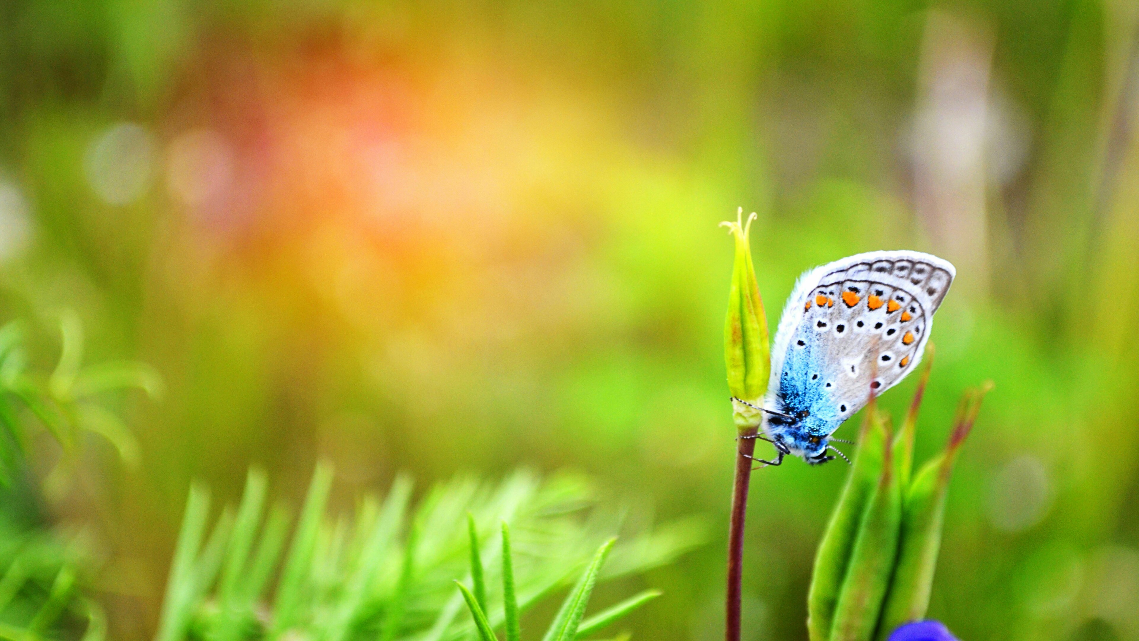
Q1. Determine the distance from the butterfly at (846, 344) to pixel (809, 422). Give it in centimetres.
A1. They're about 0.8 cm apart.

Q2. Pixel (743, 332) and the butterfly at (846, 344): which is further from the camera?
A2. Farther: the butterfly at (846, 344)

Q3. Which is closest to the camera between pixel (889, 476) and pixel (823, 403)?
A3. Pixel (889, 476) is nearer the lens.

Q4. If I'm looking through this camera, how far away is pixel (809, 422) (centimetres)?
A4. That's 8.6 cm.

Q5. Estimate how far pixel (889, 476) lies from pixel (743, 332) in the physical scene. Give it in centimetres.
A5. Somewhere around 1.2 cm.

